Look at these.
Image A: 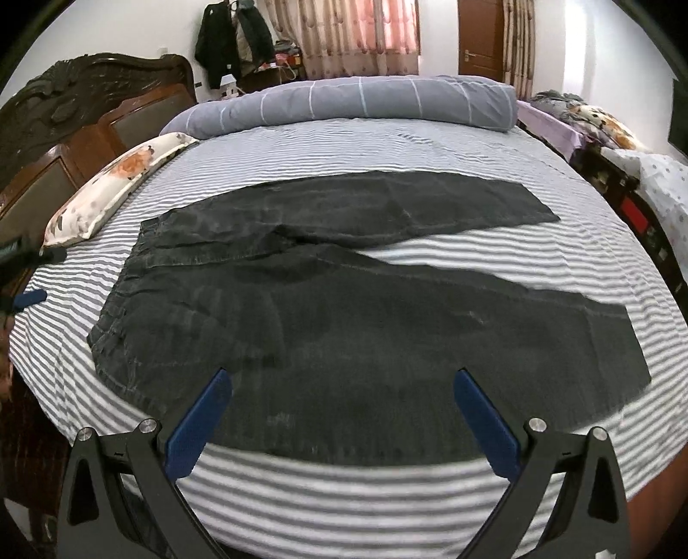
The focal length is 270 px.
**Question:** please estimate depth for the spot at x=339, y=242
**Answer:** 35.7cm.

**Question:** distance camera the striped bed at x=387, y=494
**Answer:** 17.5cm.

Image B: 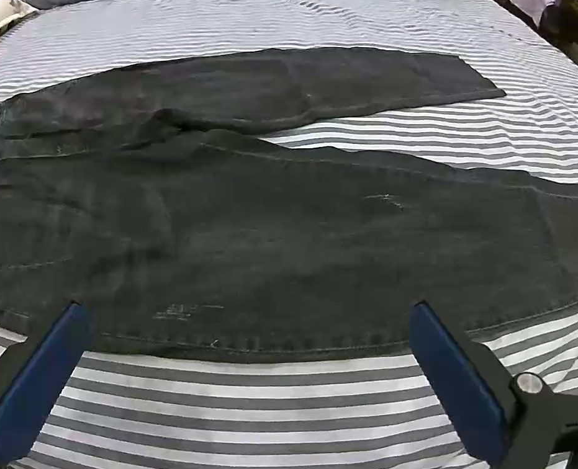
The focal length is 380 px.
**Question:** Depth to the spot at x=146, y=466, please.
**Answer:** 21.9cm.

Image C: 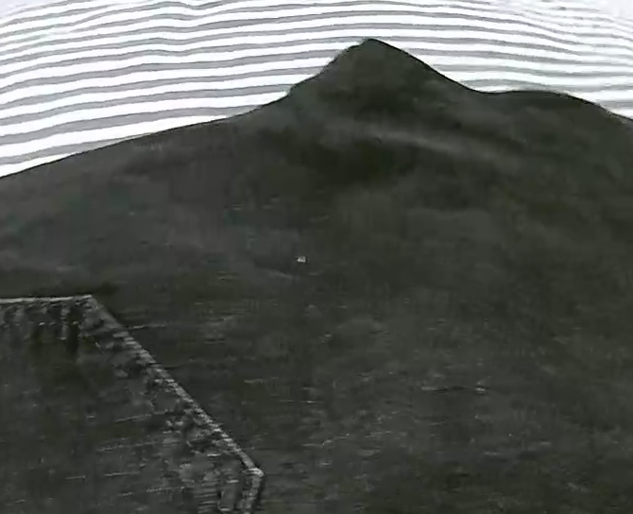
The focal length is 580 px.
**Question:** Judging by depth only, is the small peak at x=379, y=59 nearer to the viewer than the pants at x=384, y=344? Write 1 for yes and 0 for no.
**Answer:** 0

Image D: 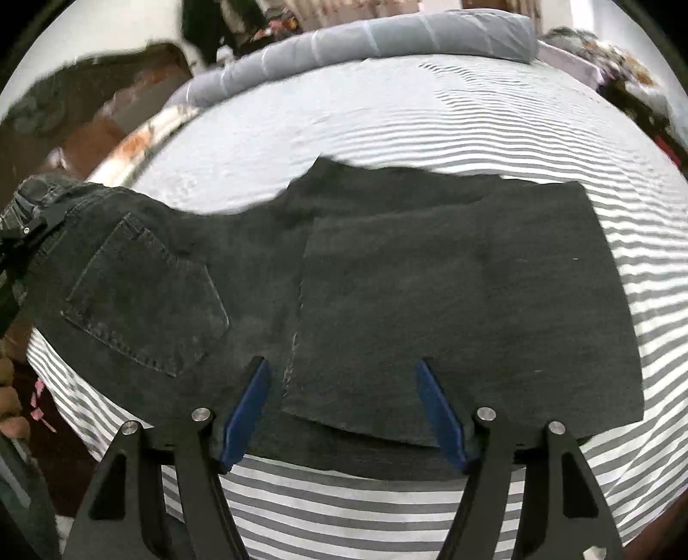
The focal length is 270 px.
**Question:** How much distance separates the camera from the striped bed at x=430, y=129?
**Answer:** 28.1cm.

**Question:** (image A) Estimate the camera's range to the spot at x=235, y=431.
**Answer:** 20.9cm.

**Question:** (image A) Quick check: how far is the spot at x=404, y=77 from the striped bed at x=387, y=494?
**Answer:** 114.0cm.

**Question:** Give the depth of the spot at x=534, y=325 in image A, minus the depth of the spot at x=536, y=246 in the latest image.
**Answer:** 9.6cm.

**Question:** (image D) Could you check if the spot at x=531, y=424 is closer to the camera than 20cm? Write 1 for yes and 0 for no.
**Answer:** 1

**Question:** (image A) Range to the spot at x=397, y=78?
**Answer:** 73.0cm.

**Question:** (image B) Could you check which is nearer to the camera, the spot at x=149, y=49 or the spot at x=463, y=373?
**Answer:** The spot at x=463, y=373.

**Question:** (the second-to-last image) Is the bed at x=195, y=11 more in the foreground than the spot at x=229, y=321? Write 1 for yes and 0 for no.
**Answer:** 0

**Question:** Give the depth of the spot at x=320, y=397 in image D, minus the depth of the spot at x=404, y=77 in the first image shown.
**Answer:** -58.0cm.

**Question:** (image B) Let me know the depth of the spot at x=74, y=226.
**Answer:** 32.4cm.

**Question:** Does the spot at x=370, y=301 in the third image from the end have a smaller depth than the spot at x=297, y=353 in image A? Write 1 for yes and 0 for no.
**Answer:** 0

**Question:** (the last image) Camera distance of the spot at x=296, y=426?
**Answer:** 14.6cm.

